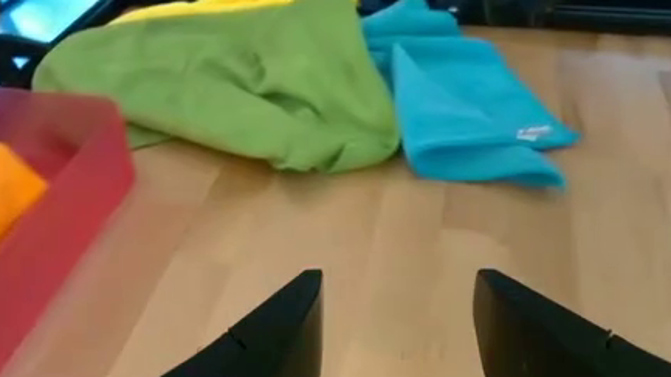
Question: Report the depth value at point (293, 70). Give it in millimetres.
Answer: 459

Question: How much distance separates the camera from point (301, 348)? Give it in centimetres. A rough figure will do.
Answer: 8

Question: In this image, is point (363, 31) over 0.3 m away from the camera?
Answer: Yes

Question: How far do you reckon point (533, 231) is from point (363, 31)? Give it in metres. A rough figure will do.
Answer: 0.26

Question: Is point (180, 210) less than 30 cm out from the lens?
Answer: No

